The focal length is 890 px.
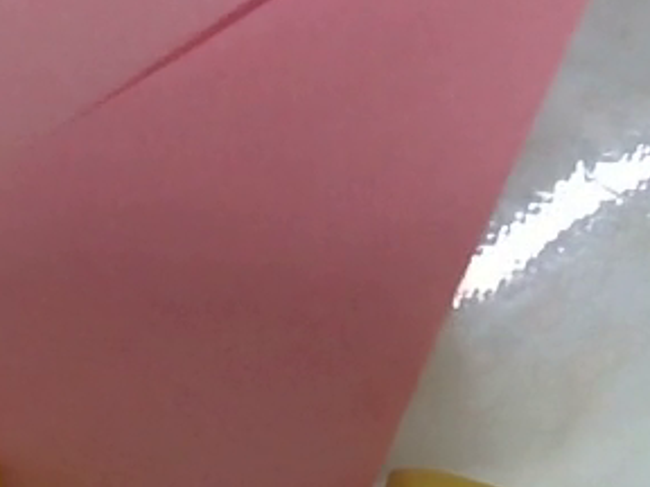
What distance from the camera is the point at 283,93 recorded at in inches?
3.40

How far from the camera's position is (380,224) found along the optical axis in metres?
0.09

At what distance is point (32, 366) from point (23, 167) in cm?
2.2

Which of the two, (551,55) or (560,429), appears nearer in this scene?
(551,55)

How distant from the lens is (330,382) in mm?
98

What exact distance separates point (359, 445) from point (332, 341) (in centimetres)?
1.3

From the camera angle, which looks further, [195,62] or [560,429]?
[560,429]

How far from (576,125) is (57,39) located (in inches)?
2.14

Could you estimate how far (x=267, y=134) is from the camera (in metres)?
0.09

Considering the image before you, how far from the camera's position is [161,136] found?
86mm

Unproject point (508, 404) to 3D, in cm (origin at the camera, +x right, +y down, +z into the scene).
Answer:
(2.0, 1.8, 10.6)

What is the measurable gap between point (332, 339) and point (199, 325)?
14 millimetres

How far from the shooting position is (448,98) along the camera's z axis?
0.292ft

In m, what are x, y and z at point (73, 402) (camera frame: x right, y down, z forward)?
(-0.027, 0.017, 0.094)

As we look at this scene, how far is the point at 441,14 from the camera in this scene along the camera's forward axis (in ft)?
0.28

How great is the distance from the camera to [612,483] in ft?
0.37

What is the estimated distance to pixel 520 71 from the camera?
0.09 m

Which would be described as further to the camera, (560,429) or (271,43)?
(560,429)

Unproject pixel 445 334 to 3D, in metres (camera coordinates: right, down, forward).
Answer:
(0.013, 0.010, 0.102)
